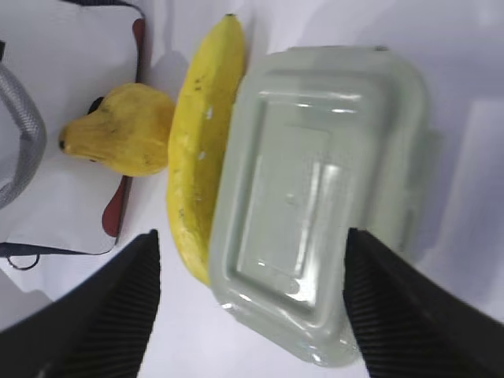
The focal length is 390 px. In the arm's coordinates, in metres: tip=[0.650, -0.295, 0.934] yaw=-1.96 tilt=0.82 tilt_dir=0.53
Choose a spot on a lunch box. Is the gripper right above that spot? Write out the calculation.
Lunch box: pixel (316, 196)
Where the gripper would land: (335, 236)
Gap right in the picture ≈ -0.009 m
Gap up in the picture ≈ 0.018 m
Picture right, in the arm's axes = (cos(yaw), sin(yaw)) = (cos(-1.96), sin(-1.96)) = (-0.379, -0.925)
Picture up, in the arm's axes = (-sin(yaw), cos(yaw)) = (0.925, -0.379)
Move = gap right × picture right + gap up × picture up = -0.009 × (-0.379, -0.925) + 0.018 × (0.925, -0.379) = (0.020, 0.002) m
Target = tip + move = (0.650, -0.295) + (0.020, 0.002) = (0.670, -0.293) m
Length of the move = √(0.020² + 0.002²) = 0.02010 m
Lined up (within 0.02 m)? 0.02010 ≥ 0.02, so no
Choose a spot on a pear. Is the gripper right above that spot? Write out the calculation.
Pear: pixel (121, 130)
Where the gripper would land: (335, 236)
Gap right in the picture ≈ -0.172 m
Gap up in the picture ≈ 0.064 m
Picture right, in the arm's axes = (cos(yaw), sin(yaw)) = (cos(-1.96), sin(-1.96)) = (-0.379, -0.925)
Picture up, in the arm's axes = (-sin(yaw), cos(yaw)) = (0.925, -0.379)
Move = gap right × picture right + gap up × picture up = -0.172 × (-0.379, -0.925) + 0.064 × (0.925, -0.379) = (0.124, 0.135) m
Target = tip + move = (0.650, -0.295) + (0.124, 0.135) = (0.774, -0.160) m
Length of the move = √(0.124² + 0.135²) = 0.183 m
Lined up (within 0.02 m)? 0.183 ≥ 0.02, so no
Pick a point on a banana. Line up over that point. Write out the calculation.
Banana: pixel (201, 142)
Where the gripper would land: (335, 236)
Gap right in the picture ≈ -0.117 m
Gap up in the picture ≈ 0.054 m
Picture right, in the arm's axes = (cos(yaw), sin(yaw)) = (cos(-1.96), sin(-1.96)) = (-0.379, -0.925)
Picture up, in the arm's axes = (-sin(yaw), cos(yaw)) = (0.925, -0.379)
Move = gap right × picture right + gap up × picture up = -0.117 × (-0.379, -0.925) + 0.054 × (0.925, -0.379) = (0.094, 0.088) m
Target = tip + move = (0.650, -0.295) + (0.094, 0.088) = (0.744, -0.207) m
Length of the move = √(0.094² + 0.088²) = 0.129 m
Already lined up (within 0.02 m)? 0.129 ≥ 0.02, so no
